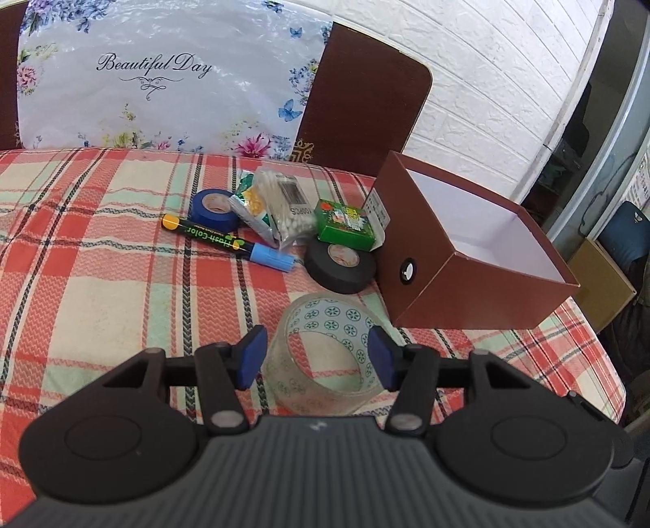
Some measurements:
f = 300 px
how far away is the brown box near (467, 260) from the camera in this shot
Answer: From where the picture was taken, the brown box near (467, 260) is about 21.8 centimetres away.
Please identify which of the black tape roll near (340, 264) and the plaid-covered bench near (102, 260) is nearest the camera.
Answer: Between the black tape roll near (340, 264) and the plaid-covered bench near (102, 260), the one more in the foreground is the plaid-covered bench.
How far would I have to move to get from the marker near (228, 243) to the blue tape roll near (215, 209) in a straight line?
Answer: The marker near (228, 243) and the blue tape roll near (215, 209) sit about 4.5 centimetres from each other.
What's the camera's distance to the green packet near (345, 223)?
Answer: Along the camera's viewing axis, the green packet near (345, 223) is 31.9 centimetres out.
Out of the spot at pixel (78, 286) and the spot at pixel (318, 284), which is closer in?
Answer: From the camera's viewpoint, the closer of the spot at pixel (78, 286) and the spot at pixel (318, 284) is the spot at pixel (78, 286).
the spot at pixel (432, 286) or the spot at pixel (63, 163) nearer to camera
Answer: Measured from the camera, the closer of the spot at pixel (432, 286) and the spot at pixel (63, 163) is the spot at pixel (432, 286).
